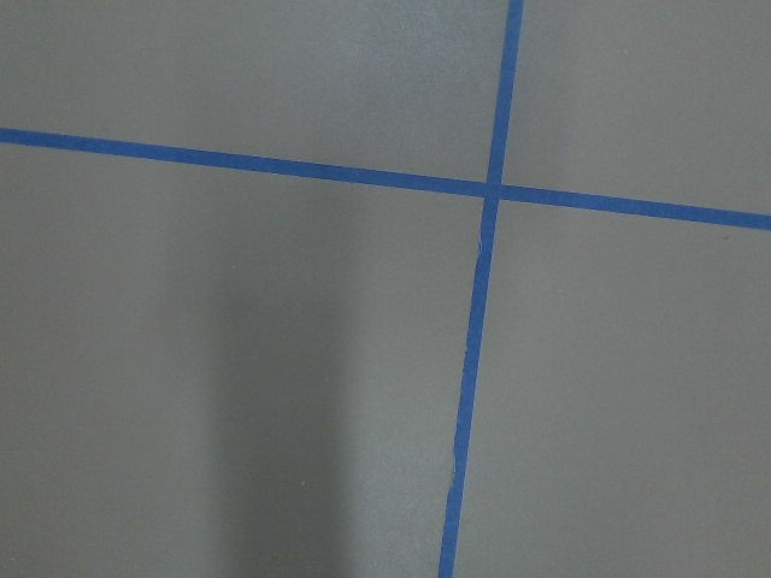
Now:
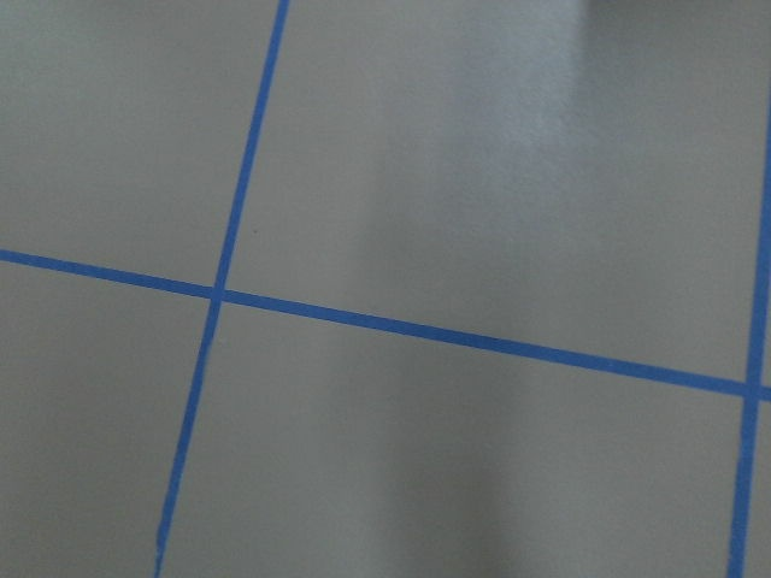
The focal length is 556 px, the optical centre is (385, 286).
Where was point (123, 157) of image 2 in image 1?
out of view
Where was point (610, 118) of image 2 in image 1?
out of view
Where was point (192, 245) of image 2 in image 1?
out of view
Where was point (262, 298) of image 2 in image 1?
out of view
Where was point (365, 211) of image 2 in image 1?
out of view
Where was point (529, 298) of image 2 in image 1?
[176, 65]
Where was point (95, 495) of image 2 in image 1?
out of view
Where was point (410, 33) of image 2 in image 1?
out of view
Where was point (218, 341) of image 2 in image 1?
out of view
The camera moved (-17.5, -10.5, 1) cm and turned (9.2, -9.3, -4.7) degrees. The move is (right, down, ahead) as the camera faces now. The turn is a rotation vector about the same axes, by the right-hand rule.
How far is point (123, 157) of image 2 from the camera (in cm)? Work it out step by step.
Same point in image 1: out of view, so can't triangulate
Depth: about 48.4 cm
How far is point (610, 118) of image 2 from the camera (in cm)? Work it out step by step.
Same point in image 1: out of view, so can't triangulate
Depth: about 41.9 cm
